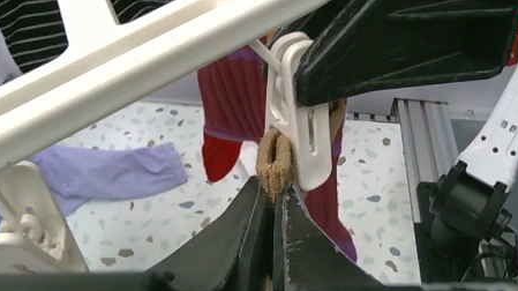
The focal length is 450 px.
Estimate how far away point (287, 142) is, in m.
0.145
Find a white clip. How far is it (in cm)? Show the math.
Location: (302, 124)
Edges: (290, 34), (302, 188)
Apparent size = √((302 − 290)² + (188 − 34)²) = 154 px
Real size ≈ 5.1 cm
Distance = focal length × real size / apparent size = 450 × 5.1 / 154 = 14.9 cm
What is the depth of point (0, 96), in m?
0.101
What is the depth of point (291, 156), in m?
0.144
